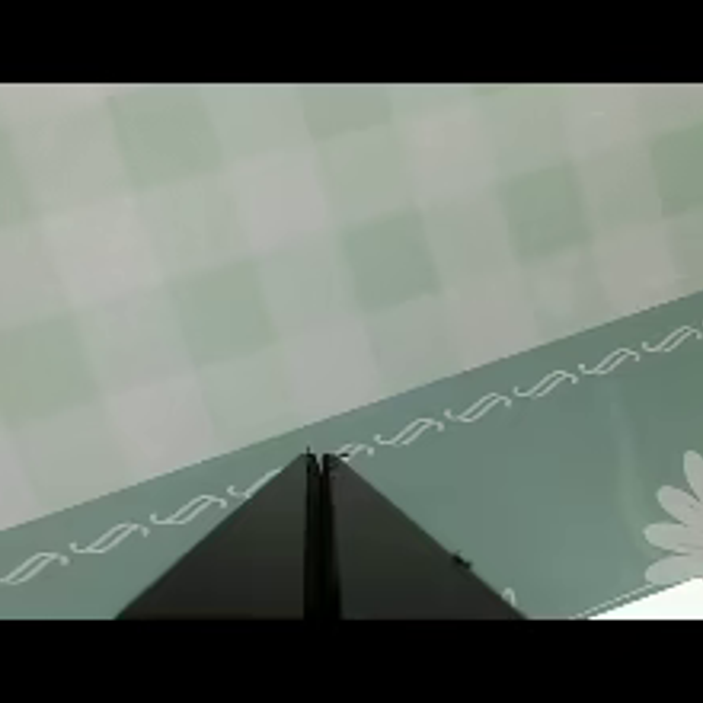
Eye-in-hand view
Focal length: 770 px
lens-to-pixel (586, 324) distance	36.9 cm.
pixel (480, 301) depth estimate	35.7 cm.
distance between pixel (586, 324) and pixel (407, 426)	10.0 cm.
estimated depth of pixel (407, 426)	35.1 cm.
